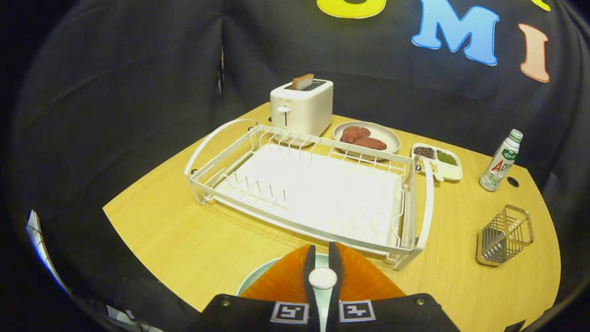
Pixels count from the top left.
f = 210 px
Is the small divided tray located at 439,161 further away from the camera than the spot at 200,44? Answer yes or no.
No
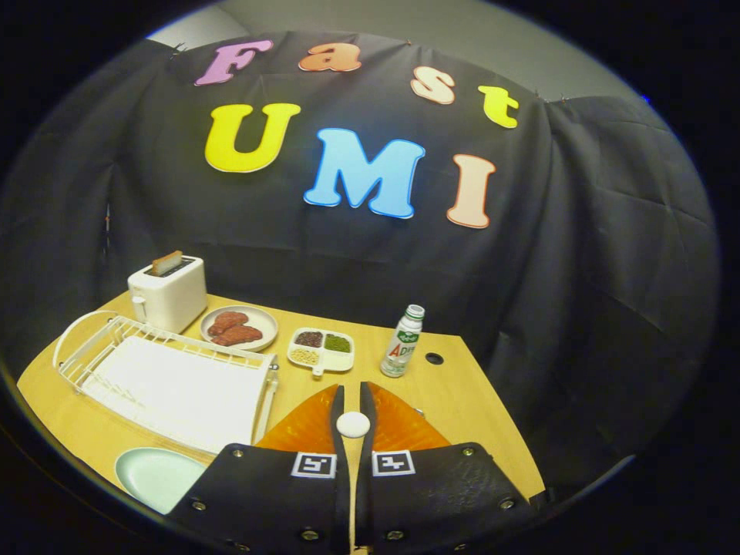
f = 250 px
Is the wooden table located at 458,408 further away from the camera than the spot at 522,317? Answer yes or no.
No
